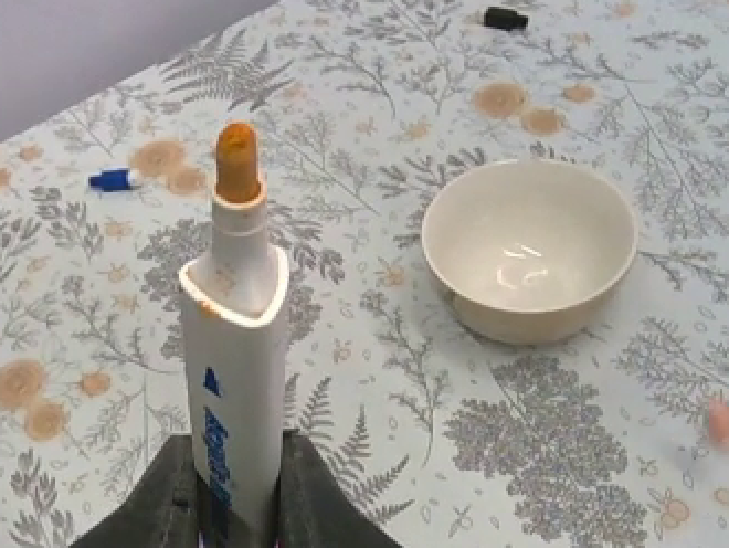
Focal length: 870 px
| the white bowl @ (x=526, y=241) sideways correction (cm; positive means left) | -17 |
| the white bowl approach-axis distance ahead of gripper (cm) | 31 |
